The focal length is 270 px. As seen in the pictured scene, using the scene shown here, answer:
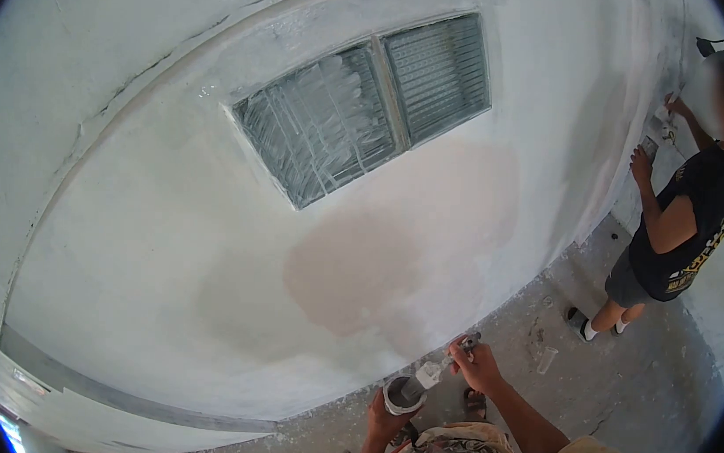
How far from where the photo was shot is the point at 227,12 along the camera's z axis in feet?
0.417

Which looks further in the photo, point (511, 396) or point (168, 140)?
point (511, 396)

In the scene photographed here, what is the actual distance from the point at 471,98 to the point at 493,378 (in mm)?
511

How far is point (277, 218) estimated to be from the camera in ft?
1.279

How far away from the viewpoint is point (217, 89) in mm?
237

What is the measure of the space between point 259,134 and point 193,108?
8.8cm

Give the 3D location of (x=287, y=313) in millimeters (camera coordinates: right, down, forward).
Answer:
(-164, 194, 560)

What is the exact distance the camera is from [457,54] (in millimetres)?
321

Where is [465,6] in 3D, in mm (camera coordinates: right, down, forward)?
(150, -310, 266)

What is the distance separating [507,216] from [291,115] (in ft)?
2.313

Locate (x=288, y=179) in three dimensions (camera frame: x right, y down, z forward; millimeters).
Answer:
(-99, -62, 349)

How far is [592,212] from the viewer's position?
1.164 metres

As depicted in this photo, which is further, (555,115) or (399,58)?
(555,115)

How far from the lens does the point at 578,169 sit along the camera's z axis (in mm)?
765

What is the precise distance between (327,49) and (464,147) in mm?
304

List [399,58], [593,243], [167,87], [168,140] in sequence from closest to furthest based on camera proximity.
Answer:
[167,87]
[168,140]
[399,58]
[593,243]

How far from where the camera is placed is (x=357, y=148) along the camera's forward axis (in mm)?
361

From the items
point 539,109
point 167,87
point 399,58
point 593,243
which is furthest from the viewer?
point 593,243

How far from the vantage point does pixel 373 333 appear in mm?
828

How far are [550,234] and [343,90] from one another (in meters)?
1.247

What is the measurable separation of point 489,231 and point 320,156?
0.599 metres

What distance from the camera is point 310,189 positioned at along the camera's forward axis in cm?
37.4

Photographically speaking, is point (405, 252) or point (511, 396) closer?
point (511, 396)
